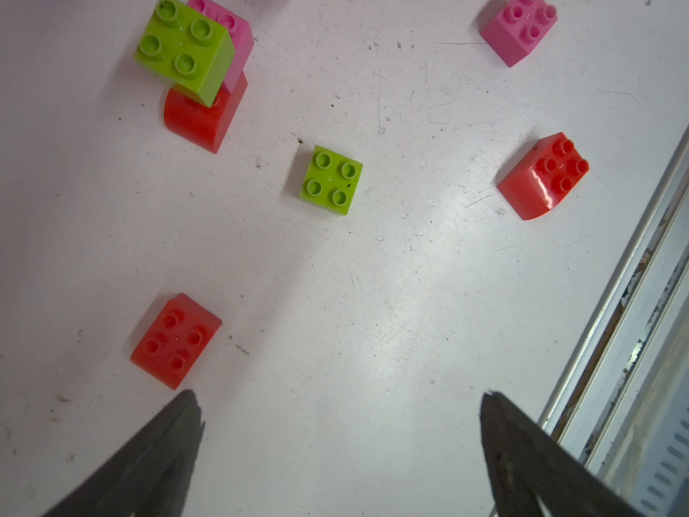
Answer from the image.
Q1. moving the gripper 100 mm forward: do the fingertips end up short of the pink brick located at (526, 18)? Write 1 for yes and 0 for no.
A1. 1

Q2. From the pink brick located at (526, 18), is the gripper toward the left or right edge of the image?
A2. left

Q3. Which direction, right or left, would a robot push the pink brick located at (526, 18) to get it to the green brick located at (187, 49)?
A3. left

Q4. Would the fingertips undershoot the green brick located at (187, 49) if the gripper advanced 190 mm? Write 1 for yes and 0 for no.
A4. 0

